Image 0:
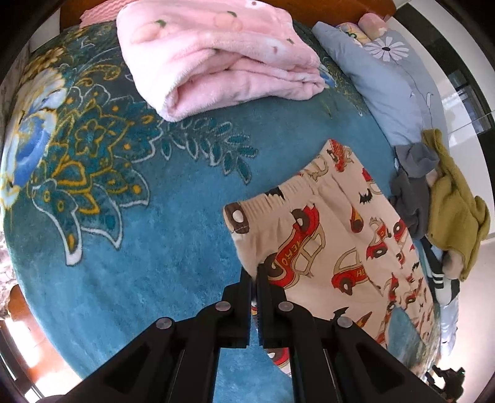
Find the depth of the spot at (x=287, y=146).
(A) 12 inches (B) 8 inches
B

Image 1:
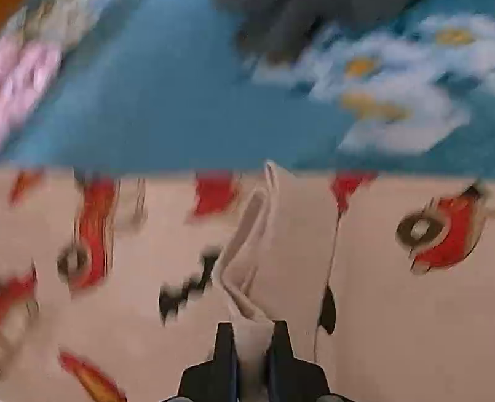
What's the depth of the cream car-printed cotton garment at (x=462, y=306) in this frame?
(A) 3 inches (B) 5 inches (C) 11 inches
B

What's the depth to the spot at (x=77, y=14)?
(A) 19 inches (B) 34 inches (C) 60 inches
A

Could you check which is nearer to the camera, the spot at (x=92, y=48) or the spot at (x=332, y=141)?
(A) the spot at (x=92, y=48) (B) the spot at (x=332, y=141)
B

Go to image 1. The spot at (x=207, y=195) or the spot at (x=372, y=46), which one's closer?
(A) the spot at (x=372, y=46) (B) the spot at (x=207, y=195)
B

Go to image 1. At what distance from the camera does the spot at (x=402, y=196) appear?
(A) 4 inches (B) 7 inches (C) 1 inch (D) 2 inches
B

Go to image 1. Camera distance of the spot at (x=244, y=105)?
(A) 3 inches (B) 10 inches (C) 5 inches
B

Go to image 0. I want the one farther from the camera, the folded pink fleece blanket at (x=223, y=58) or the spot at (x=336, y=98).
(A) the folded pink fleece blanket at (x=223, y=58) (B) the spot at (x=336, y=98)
B

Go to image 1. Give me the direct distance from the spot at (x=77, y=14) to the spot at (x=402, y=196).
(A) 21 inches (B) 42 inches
A

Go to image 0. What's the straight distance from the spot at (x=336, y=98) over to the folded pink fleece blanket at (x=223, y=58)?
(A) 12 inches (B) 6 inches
A

